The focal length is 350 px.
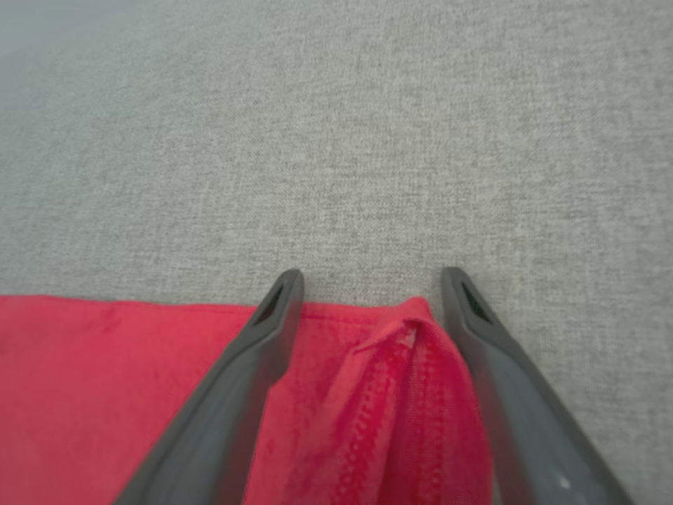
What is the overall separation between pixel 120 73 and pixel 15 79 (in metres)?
0.12

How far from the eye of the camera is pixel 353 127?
0.12 metres

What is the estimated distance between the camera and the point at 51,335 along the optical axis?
138mm

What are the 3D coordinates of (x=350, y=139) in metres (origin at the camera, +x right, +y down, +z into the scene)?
(0.005, -0.040, 0.123)

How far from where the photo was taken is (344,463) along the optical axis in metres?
0.09

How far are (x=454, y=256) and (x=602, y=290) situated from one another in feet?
0.12

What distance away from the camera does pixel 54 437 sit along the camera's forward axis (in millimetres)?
122

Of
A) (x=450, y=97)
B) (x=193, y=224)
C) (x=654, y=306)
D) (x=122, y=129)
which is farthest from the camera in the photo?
(x=122, y=129)

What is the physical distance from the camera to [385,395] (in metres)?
0.09

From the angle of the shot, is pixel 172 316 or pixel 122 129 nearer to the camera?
pixel 172 316

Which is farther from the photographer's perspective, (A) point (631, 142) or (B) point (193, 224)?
(B) point (193, 224)

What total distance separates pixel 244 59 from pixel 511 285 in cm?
14.8

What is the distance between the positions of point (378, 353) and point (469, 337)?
24 millimetres

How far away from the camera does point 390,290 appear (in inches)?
4.00

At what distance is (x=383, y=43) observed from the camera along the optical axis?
0.440 ft

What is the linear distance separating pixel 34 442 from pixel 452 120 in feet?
0.60

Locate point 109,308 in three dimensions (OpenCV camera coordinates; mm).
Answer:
(-84, 21, 133)

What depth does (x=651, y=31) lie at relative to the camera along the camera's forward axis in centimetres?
9.9

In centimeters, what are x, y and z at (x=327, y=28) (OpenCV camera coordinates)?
(-0.4, -9.7, 14.8)

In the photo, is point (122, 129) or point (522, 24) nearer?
point (522, 24)

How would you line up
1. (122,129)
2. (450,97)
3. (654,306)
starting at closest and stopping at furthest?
1. (654,306)
2. (450,97)
3. (122,129)

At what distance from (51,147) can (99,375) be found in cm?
13.7

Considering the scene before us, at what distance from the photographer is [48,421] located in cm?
12.5
